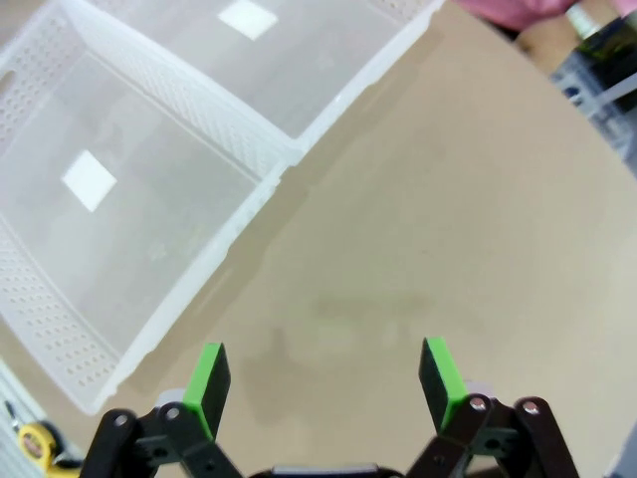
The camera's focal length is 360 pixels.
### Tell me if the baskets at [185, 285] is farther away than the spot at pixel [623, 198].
No.

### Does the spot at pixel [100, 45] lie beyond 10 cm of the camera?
Yes.

